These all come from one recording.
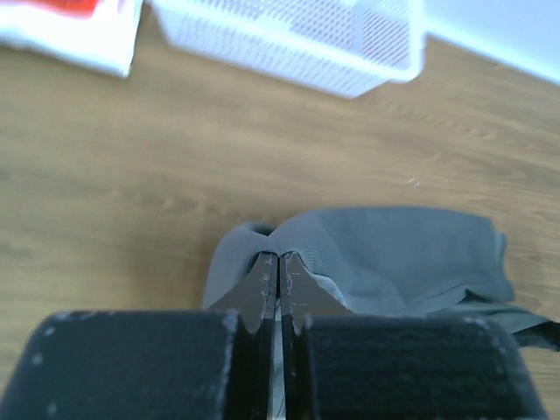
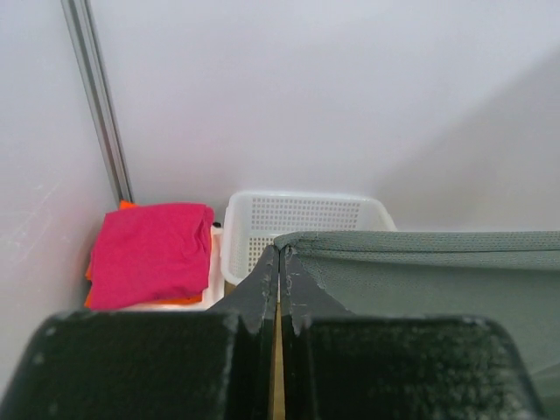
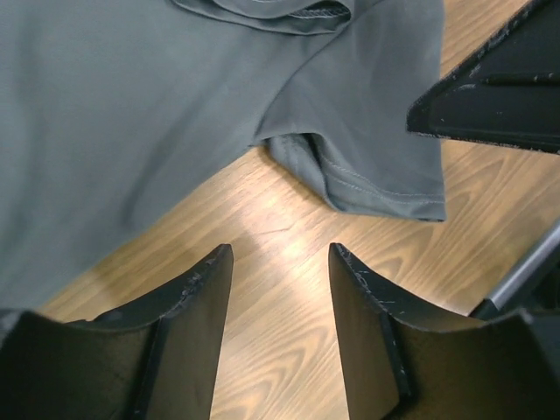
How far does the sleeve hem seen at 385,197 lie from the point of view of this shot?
21.6 cm
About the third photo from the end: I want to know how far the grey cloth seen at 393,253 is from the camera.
44.1 cm
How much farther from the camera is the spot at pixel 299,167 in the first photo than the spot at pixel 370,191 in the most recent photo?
23.7 cm
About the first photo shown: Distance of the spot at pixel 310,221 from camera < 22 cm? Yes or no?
No
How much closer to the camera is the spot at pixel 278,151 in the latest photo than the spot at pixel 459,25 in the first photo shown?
42.0 cm
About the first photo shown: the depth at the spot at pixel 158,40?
43.6 cm
